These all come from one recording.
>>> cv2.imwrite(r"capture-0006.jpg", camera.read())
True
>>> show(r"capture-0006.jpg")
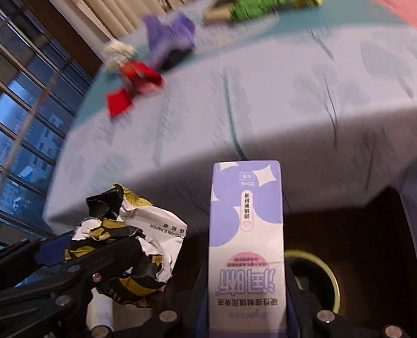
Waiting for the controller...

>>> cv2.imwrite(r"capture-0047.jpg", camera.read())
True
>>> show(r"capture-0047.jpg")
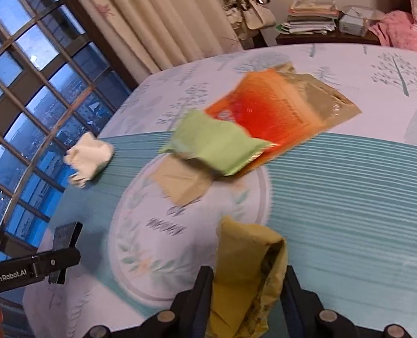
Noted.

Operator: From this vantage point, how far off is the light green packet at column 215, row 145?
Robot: approx. 7.6 inches
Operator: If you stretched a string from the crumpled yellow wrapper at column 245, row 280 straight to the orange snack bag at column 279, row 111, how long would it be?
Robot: approx. 7.0 inches
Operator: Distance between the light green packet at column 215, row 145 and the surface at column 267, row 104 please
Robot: approx. 3.3 inches
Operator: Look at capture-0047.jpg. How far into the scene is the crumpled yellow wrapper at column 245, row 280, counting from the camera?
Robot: approx. 4.0 inches
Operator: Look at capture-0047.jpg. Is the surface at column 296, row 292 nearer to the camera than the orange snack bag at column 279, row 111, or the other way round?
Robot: the surface at column 296, row 292
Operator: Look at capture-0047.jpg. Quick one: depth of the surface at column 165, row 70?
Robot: approx. 21.8 inches
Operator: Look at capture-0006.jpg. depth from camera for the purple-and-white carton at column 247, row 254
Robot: approx. 3.7 inches
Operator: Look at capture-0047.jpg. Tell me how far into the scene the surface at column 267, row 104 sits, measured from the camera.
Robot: approx. 9.2 inches
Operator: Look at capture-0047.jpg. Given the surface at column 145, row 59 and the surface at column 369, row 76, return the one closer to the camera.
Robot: the surface at column 369, row 76
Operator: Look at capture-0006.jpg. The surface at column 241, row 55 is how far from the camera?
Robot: approx. 11.2 inches
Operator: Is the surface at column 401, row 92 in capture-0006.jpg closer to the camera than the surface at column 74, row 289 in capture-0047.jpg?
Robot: yep
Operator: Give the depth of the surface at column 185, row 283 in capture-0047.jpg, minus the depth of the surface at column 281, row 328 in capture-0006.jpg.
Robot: 4.1 inches
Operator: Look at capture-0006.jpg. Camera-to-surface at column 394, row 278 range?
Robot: approx. 19.9 inches
